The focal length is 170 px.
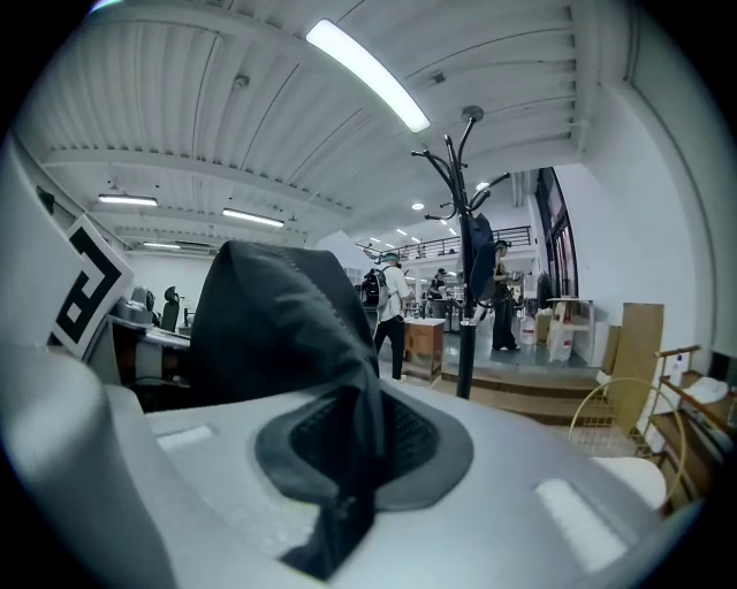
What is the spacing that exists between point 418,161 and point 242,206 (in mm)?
3295

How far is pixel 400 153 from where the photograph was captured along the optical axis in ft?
6.05

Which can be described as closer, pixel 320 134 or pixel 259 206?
pixel 320 134

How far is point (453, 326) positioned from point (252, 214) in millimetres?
4588

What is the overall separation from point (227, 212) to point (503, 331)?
4.77 m

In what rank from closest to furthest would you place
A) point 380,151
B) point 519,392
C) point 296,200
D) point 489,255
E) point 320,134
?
point 489,255, point 519,392, point 320,134, point 380,151, point 296,200

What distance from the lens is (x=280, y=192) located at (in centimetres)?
234.7

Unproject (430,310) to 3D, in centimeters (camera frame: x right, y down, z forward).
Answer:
(130.4, 37.8, 365.2)

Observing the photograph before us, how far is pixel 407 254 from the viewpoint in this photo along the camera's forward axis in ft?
15.23

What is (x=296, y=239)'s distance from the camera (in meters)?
4.23

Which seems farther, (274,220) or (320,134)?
(274,220)

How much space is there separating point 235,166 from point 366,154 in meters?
1.85

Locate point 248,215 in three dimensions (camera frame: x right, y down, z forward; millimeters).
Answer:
(-2080, -1317, 2469)

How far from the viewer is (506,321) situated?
2.19 m

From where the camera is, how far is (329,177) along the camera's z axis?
7.638ft

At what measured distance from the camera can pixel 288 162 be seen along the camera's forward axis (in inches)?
75.28

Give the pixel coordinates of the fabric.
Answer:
(288, 335)

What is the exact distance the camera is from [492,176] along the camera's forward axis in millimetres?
1773
